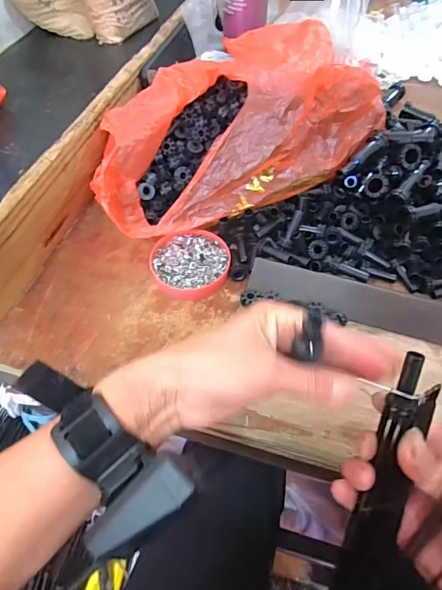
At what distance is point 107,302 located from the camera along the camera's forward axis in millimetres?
429

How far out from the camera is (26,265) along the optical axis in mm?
434

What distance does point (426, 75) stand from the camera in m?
0.701

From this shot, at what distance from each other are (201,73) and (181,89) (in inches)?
1.17

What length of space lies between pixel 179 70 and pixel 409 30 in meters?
0.472

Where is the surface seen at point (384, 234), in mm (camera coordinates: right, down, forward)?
(172, -63, 454)

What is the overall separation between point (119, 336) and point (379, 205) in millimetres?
301

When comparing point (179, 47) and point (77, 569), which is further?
point (77, 569)

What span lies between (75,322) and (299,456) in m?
0.237

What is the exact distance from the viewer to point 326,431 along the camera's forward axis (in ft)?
1.161

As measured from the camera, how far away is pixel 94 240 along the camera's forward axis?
48.4 cm

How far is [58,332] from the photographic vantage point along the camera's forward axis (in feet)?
1.342

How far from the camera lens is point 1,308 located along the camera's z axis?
0.416m

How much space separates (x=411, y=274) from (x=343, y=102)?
0.193 meters

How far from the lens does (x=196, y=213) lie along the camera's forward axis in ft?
1.463

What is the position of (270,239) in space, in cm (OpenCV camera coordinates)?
(5.3, -5.9, 45.9)

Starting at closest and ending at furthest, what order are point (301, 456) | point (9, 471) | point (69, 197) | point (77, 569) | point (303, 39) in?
point (9, 471), point (301, 456), point (303, 39), point (69, 197), point (77, 569)

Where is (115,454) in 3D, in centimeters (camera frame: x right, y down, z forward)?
(-6.1, 9.3, 25.2)

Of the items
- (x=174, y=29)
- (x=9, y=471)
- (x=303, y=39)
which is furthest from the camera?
(x=174, y=29)

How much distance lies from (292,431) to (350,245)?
0.205 metres

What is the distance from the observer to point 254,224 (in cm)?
46.7

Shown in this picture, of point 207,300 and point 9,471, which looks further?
point 207,300
